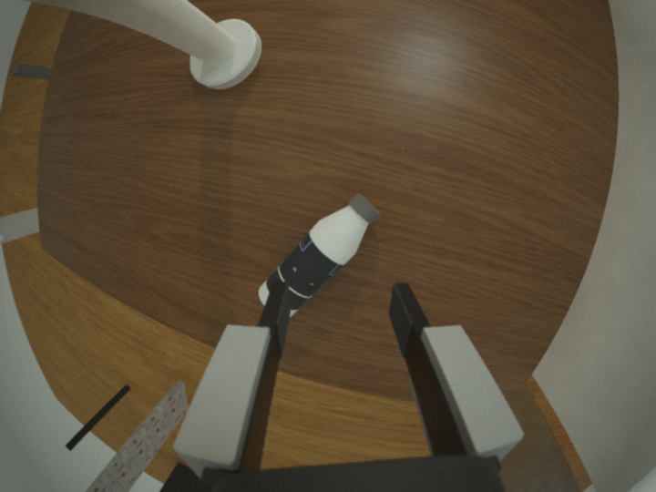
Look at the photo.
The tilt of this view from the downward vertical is 18°.
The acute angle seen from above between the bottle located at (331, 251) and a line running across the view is 48°.
